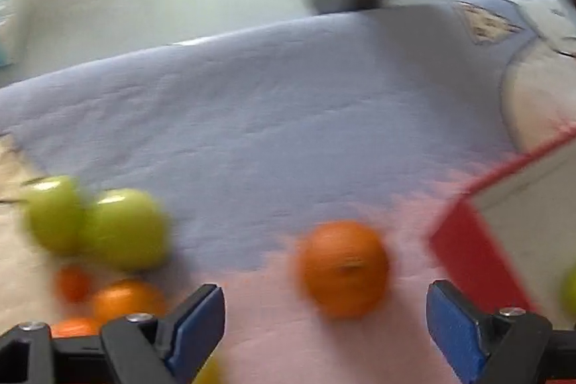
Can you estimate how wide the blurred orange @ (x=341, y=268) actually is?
The blurred orange @ (x=341, y=268) is roughly 5.4 centimeters across.
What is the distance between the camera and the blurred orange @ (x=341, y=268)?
Relative to the camera, the blurred orange @ (x=341, y=268) sits at a depth of 26.0 centimeters.
